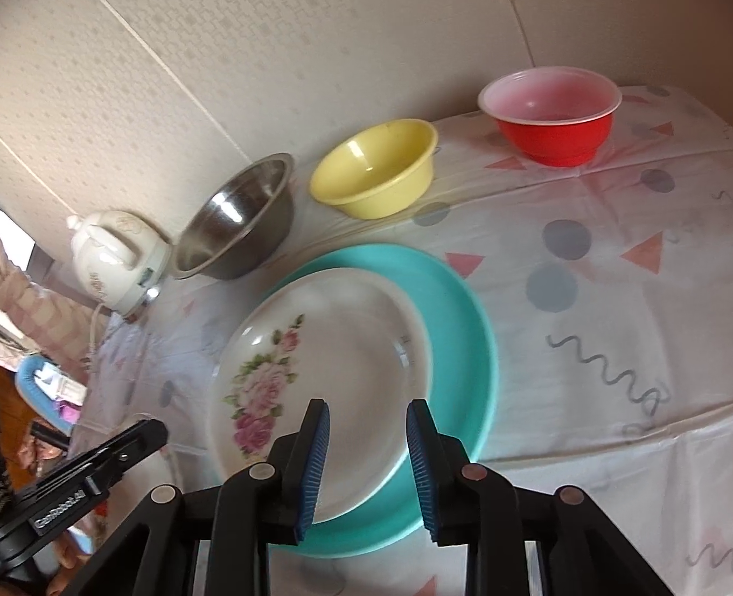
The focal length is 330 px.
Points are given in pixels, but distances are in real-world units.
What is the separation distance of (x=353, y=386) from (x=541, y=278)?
0.404ft

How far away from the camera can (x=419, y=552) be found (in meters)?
0.120

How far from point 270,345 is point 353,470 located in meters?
0.112

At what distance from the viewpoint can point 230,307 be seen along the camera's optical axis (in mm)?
302

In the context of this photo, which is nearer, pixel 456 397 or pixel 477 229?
pixel 456 397

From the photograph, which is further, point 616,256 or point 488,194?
point 488,194

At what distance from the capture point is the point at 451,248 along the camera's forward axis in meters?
0.215

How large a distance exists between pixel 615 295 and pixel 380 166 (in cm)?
23.1

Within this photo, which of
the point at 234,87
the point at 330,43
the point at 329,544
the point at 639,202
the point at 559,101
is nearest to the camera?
the point at 329,544

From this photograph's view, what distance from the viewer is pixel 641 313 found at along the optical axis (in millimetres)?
129

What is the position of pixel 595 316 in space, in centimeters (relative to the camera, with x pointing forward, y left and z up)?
(14.3, -11.9, -0.8)

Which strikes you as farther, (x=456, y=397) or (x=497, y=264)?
(x=497, y=264)

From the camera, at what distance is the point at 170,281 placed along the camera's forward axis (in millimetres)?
435

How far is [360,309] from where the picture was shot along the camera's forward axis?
19.3 cm

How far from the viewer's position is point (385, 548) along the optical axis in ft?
0.418

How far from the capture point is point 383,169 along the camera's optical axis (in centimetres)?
29.7

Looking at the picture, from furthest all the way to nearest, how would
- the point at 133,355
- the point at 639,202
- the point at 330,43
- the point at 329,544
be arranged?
the point at 133,355, the point at 330,43, the point at 639,202, the point at 329,544

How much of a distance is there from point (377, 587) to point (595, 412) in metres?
0.134

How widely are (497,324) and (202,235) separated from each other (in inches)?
13.69

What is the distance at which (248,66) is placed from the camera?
30.9cm

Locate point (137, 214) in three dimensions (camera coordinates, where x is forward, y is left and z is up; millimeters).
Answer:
(487, 415, 159)

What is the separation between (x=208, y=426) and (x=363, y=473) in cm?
11.2

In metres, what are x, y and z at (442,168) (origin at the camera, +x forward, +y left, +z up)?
(0.270, -0.066, 0.114)
